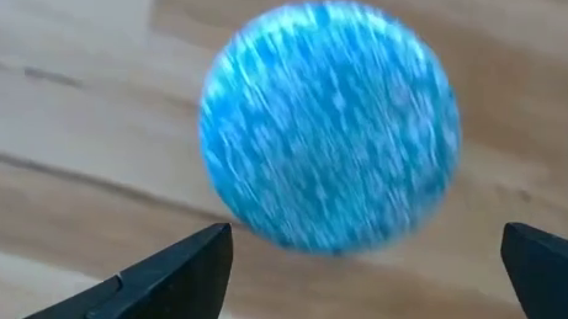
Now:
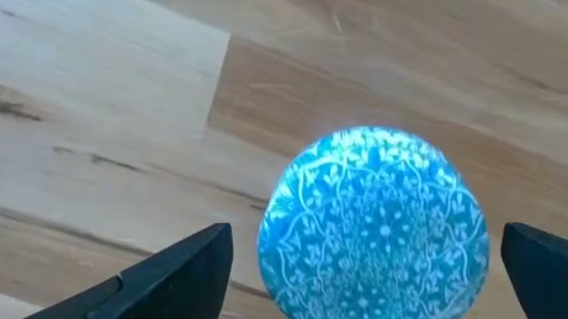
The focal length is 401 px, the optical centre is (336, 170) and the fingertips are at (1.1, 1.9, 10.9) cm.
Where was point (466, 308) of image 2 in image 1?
[437, 195]
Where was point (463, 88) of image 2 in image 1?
out of view
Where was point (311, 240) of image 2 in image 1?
[258, 122]
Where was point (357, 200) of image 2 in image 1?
[304, 65]
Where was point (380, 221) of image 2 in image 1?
[332, 90]
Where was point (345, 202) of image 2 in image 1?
[290, 69]
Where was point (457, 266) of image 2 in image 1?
[424, 146]
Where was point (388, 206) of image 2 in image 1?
[340, 71]
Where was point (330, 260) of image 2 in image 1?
[281, 145]
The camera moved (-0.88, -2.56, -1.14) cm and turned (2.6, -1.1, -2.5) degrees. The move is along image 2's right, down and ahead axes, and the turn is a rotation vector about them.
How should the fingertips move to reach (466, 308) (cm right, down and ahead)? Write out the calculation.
In image 1: (437, 195)
Lens distortion: small
Without the rotation = (437, 195) rotated by (-2.6, 1.1, 2.5) degrees = (444, 218)
Disparity in y = 218 − 308 = -90 px
Pixels from centre = 218 − 170 = 48 px
Depth = (focal length × move down − pixels from centre × move ahead) ÷ disparity = (401 × (-2.56) − 48 × (-1.14)) ÷ (-90) = (-1026.56 − (-54.72)) ÷ (-90) = -971.84 ÷ (-90) = 10.8 cm
Right of the camera = (x − centre x) × depth ÷ focal length = (466 − 336) × 10.8 ÷ 401 = 3.5 cm
Down from the camera = (y − centre y) × depth ÷ focal length = (308 − 170) × 10.8 ÷ 401 = 3.7 cm
Offset = (right, down, depth) − fingertips = (3.5, 3.7, 10.8) − (1.1, 1.9, 10.9) = (2.4, 1.8, -0.1) cm
If I closed now, would that point be between the fingertips? maybe
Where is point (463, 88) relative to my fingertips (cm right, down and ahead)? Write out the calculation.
In image 1: out of view, so can't triangulate
Depth by eye ≈ 12.9 cm
Right of the camera = (x − centre x) × depth ÷ focal length = (463 − 336) × 12.9 ÷ 401 = 4.1 cm
Down from the camera = (y − centre y) × depth ÷ focal length = (88 − 170) × 12.9 ÷ 401 = -2.6 cm
Offset = (right, down, depth) − fingertips = (4.1, -2.6, 12.9) − (1.1, 1.9, 10.9) = (3.0, -4.5, 2.0) cm
If I closed now, would that point be between the fingertips? no
